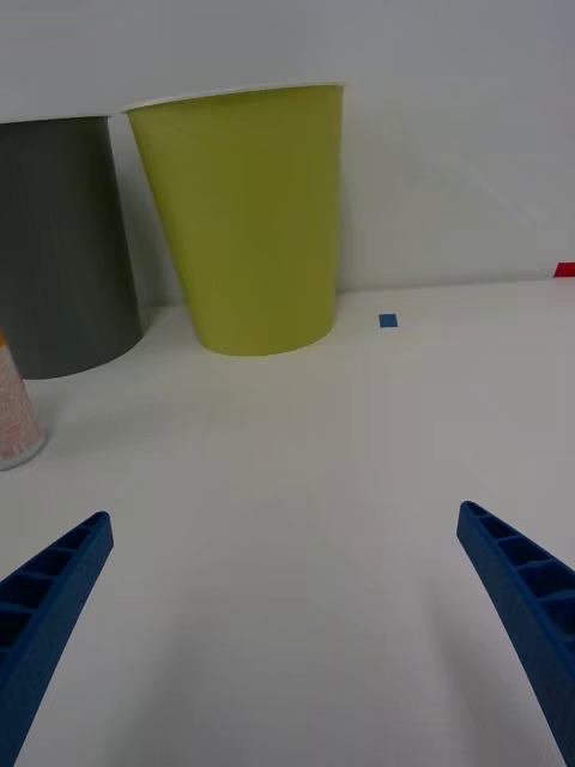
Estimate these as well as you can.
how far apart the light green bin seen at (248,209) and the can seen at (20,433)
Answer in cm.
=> The 3D distance between the light green bin seen at (248,209) and the can seen at (20,433) comes to 25.3cm.
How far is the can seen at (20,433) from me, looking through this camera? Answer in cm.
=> Relative to the camera, the can seen at (20,433) sits at a depth of 34.5cm.
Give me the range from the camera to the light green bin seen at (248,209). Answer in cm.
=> Looking through the camera, the light green bin seen at (248,209) is about 39.9cm away.
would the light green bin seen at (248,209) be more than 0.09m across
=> yes
